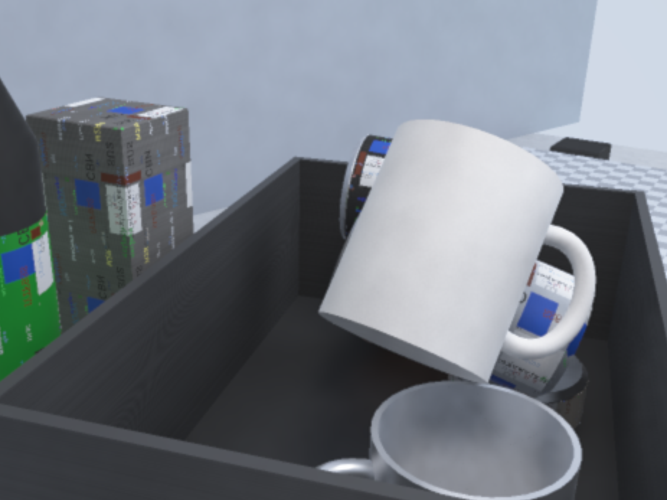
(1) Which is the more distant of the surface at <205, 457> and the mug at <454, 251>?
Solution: mug at <454, 251>
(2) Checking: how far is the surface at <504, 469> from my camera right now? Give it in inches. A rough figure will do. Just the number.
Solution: 15
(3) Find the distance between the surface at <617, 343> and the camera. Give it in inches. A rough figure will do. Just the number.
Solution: 21
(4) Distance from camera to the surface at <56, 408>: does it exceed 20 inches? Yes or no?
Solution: no
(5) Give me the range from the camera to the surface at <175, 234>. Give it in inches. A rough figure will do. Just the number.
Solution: 19
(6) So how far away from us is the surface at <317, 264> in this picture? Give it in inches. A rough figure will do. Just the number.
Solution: 25
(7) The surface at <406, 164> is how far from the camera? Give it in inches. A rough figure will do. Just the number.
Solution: 14
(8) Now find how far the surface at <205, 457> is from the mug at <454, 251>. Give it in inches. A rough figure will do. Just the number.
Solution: 5
